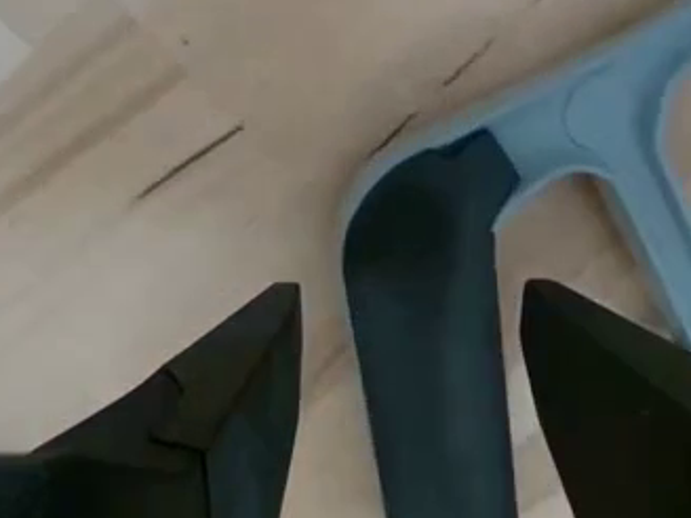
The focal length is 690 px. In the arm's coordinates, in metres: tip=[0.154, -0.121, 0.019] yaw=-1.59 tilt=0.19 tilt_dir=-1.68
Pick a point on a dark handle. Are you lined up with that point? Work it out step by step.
Dark handle: at (430, 340)
Where the gripper would land: (397, 283)
Error right in the image ~ 0.006 m
Error up in the image ~ -0.011 m
Image right, in the arm's axes = (cos(yaw), sin(yaw)) = (cos(-1.59), sin(-1.59)) = (-0.019, -1.000)
Image up, in the arm's axes = (-sin(yaw), cos(yaw)) = (1.000, -0.019)
Move = error right * image right + error up * image up = 0.006 * (-0.019, -1.000) + (-0.011) * (1.000, -0.019) = (-0.011, -0.006) m
Goal = tip + move = (0.154, -0.121) + (-0.011, -0.006) = (0.143, -0.127) m
Length of the move = sqrt((-0.011)**2 + (-0.006)**2) = 0.013 m
Lined up (within 0.02 m)? 0.013 < 0.02, so yes
